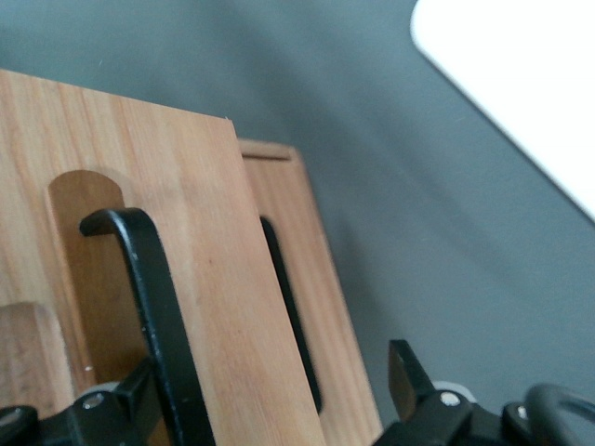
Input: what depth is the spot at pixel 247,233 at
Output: 21.3 centimeters
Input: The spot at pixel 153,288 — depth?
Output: 11.8 centimeters
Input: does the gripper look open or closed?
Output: it looks open
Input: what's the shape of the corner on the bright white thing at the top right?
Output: rounded
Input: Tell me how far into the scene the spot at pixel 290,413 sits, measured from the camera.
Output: 19.4 centimeters
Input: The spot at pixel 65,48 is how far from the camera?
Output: 66.4 centimeters
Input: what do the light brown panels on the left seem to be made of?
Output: they seem to be made of wood, with visible grain.
